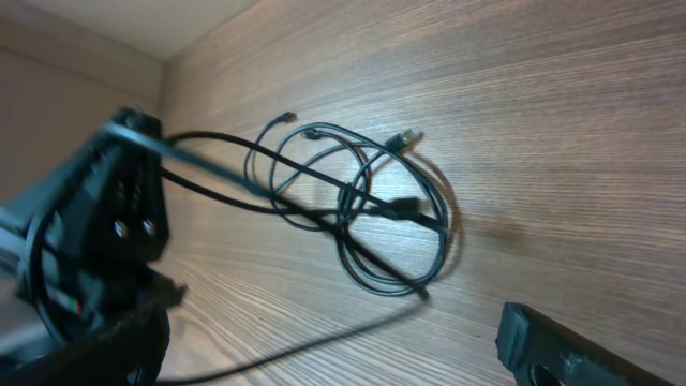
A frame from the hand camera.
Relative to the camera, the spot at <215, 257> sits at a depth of 61.9 centimeters.
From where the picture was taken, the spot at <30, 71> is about 75.2 centimeters away.
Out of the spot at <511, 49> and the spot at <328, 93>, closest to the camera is the spot at <511, 49>.
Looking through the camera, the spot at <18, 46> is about 73.8 centimeters away.
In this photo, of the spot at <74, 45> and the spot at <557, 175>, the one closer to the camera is the spot at <557, 175>.
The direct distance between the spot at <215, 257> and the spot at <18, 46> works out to 64.4 centimeters.
